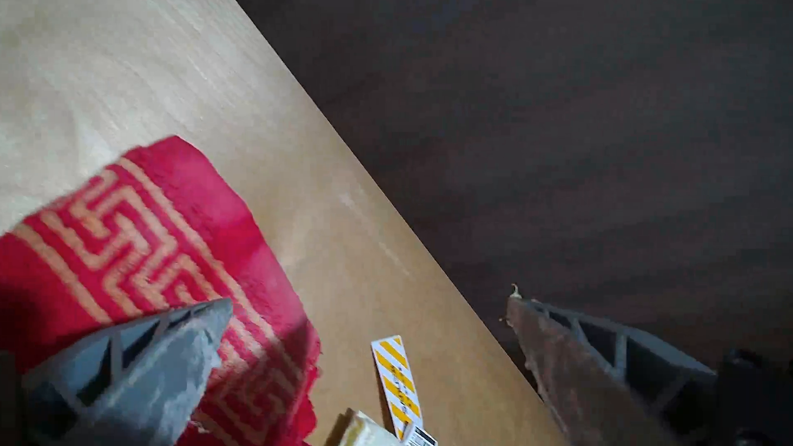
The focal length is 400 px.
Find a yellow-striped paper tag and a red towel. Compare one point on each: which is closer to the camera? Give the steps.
Yellow-striped paper tag: pixel (390, 359), depth: about 32.4 cm
Red towel: pixel (155, 234), depth: about 14.4 cm
Comparison: 14.4 < 32.4
Closer: red towel
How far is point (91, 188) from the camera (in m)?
0.14
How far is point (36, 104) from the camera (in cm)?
17.5
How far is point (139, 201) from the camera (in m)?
0.14
